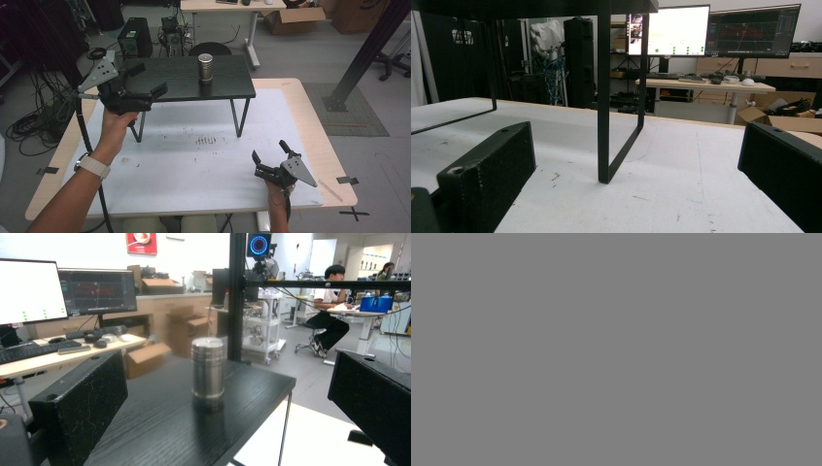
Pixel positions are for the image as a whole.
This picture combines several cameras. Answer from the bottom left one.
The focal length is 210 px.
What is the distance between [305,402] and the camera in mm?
1850

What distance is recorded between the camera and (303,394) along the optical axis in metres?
1.983

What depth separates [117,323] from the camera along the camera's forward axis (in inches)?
96.82

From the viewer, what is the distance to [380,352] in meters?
3.135

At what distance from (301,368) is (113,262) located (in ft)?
9.293

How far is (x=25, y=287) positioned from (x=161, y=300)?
1681 millimetres

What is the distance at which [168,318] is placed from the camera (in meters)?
2.892

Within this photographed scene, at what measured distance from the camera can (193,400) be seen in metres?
0.272

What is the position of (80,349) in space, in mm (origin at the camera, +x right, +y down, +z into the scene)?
(-726, -4, 1212)

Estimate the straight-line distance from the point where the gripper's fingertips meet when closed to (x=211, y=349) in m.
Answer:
0.122

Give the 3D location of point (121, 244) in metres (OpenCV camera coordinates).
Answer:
(-1.142, -1.441, 2.854)

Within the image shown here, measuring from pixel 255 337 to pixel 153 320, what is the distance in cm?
139.3

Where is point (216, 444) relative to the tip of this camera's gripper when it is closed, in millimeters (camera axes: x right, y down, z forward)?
(0, 83, 87)

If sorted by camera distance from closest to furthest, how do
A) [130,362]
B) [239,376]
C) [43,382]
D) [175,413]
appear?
[175,413] < [239,376] < [43,382] < [130,362]

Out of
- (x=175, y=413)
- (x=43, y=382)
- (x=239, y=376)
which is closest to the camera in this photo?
(x=175, y=413)

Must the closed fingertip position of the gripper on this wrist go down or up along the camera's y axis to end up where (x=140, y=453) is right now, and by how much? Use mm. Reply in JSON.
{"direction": "down", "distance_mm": 87}

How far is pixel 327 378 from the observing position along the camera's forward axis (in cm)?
230.3

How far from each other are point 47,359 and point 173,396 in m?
1.121

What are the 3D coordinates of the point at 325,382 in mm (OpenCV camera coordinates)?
(1266, 351, 2203)

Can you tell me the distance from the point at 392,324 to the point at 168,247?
14.502 ft

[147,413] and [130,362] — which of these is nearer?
[147,413]

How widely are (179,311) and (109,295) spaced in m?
1.508

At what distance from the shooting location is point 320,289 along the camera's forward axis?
2.773 m

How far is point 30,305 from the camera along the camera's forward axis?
122.7 cm

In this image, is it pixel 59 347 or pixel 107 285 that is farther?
pixel 107 285

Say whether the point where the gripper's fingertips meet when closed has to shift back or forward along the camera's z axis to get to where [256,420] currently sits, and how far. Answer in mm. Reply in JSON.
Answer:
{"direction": "forward", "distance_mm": 125}
